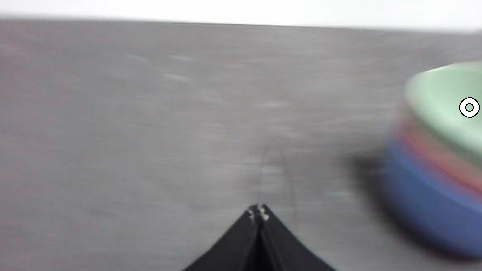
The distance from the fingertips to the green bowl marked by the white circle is 29.4 centimetres.
